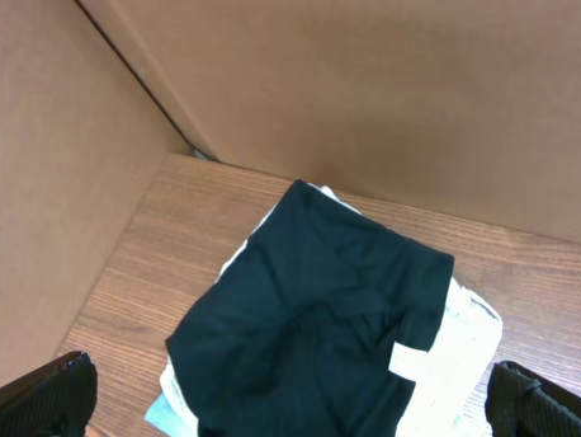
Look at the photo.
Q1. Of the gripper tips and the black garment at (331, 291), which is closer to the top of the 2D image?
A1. The black garment at (331, 291)

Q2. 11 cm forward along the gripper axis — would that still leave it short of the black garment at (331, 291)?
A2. Yes

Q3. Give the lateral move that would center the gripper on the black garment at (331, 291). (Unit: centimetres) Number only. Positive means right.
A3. 3.5

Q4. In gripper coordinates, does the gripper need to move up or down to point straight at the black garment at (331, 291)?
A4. down

